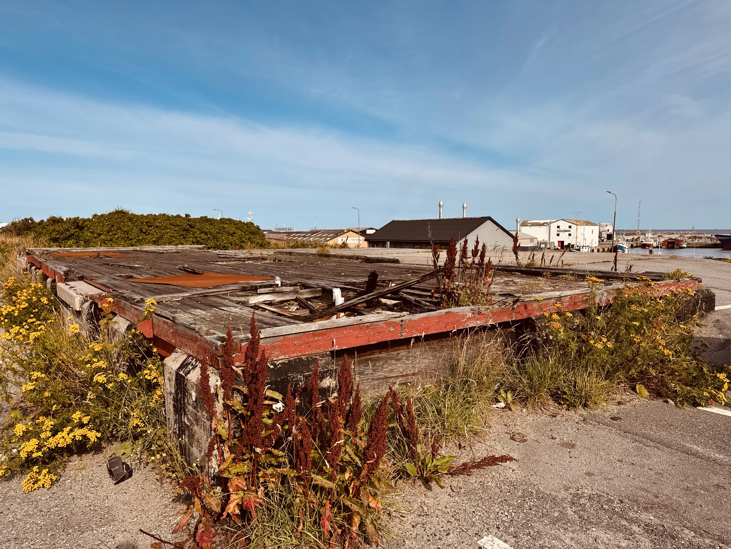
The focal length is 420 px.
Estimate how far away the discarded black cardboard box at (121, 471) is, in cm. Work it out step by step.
Edges: (112, 456), (124, 480)
True size ≈ 19.4 cm
Size in the image = √((124 − 112)² + (480 − 456)²) = 27 px
Depth = focal length × true size ÷ size in the image = 420 × 19.4 ÷ 27 = 301.8 cm
